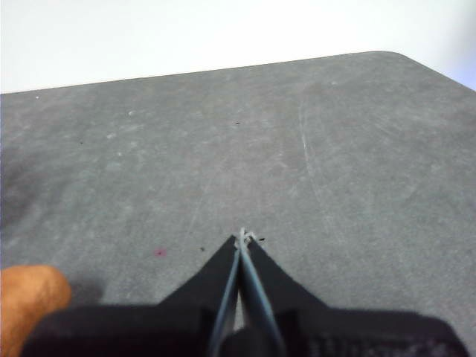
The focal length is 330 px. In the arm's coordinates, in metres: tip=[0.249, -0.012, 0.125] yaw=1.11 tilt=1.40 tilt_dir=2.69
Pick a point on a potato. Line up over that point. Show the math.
Potato: at (30, 301)
Going straight down, the gripper lands: below the picture
Offset right in the picture ~ -0.137 m
Offset up in the picture ~ 0.037 m
Picture right, in the arm's axes = (cos(yaw), sin(yaw)) = (cos(1.11), sin(1.11)) = (0.445, 0.896)
Picture up, in the arm's axes = (-sin(yaw), cos(yaw)) = (-0.896, 0.445)
Move = offset right * picture right + offset up * picture up = -0.137 * (0.445, 0.896) + 0.037 * (-0.896, 0.445) = (-0.094, -0.106) m
New position = tip + move = (0.249, -0.012) + (-0.094, -0.106) = (0.155, -0.118) m
Length of the move = sqrt((-0.094)**2 + (-0.106)**2) = 0.142 m
Lined up already (within 0.02 m)? 0.142 >= 0.02, so no
